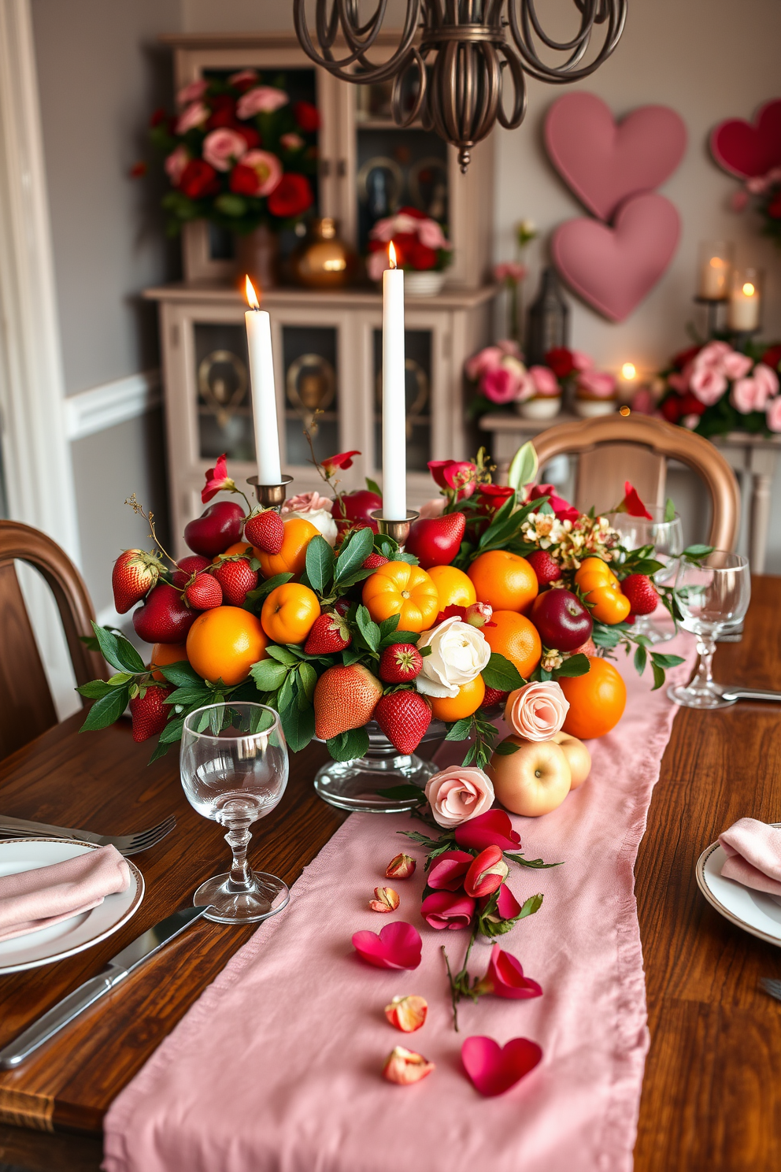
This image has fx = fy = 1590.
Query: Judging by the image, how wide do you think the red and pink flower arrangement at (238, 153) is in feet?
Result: about 1.1 feet
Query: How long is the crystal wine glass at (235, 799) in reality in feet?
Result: about 0.6 feet
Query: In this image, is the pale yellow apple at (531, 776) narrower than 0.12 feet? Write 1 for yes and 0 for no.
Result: 0
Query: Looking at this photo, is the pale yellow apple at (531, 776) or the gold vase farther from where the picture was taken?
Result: the gold vase
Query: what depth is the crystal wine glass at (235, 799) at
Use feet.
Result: about 4.2 feet
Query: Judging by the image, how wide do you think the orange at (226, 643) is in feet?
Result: about 0.2 feet
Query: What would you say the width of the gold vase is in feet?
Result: about 0.4 feet
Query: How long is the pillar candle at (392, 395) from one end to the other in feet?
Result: about 0.8 feet
